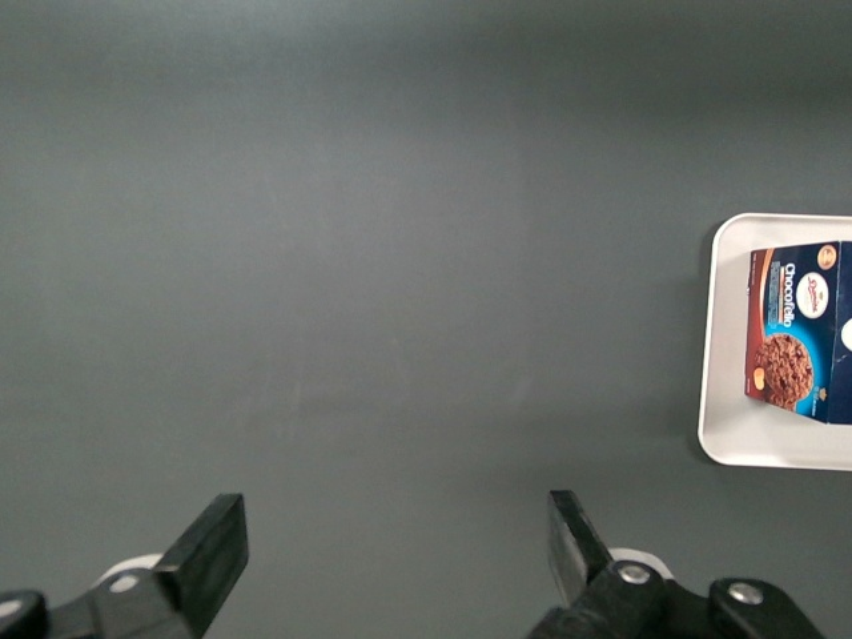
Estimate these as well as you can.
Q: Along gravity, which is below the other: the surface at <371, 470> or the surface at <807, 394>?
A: The surface at <371, 470>
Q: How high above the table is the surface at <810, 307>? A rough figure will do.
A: 9cm
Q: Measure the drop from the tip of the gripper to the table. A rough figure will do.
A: 37cm
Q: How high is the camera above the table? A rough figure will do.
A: 53cm
